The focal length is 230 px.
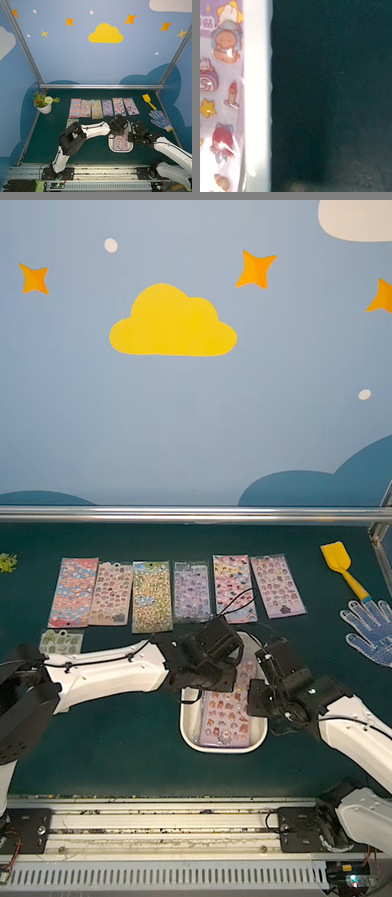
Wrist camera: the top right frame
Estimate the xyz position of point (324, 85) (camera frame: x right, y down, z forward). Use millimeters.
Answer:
(15, -6, 145)

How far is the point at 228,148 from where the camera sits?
116mm

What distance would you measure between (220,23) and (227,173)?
0.074 meters

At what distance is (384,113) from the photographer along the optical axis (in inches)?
5.71

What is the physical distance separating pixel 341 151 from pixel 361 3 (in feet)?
0.267

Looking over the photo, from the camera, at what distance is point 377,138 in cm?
14.6

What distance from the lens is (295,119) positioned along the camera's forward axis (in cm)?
14.6

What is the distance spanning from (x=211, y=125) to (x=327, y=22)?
8.9 cm

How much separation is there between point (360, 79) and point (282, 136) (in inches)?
2.21

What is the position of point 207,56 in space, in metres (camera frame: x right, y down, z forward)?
(-0.047, -0.020, 0.110)

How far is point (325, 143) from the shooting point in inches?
5.76

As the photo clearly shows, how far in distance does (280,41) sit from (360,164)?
84 millimetres

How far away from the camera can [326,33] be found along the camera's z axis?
5.64 inches

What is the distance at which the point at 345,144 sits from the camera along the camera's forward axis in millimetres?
146

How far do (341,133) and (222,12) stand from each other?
95 mm

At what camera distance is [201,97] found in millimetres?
113

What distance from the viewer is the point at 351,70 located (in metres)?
0.144

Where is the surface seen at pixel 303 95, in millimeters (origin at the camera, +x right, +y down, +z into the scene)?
(3, 0, 145)
